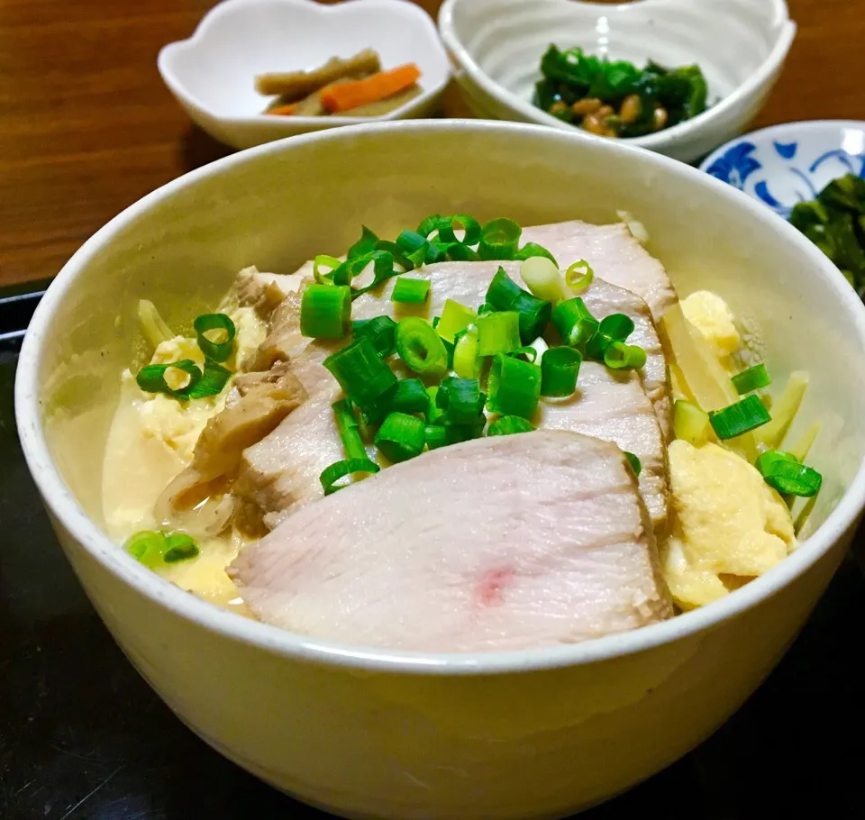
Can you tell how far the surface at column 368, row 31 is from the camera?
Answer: ~0.458 m
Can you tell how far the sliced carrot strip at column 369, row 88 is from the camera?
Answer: ~0.413 m
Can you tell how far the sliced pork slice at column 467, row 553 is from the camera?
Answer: ~0.194 m
